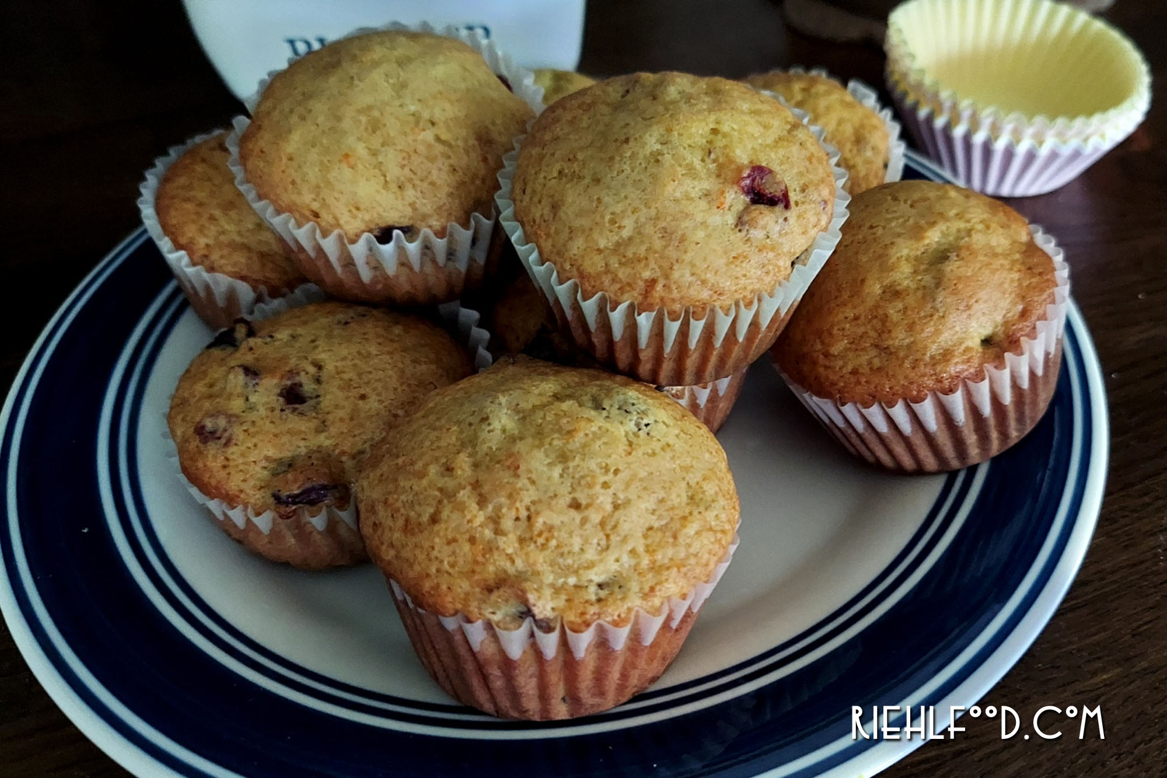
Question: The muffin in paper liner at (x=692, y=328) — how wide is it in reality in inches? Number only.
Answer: 2.5

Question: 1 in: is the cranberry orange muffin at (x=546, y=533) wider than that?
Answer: Yes

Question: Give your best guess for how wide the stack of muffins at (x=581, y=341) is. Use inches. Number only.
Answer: 7.6

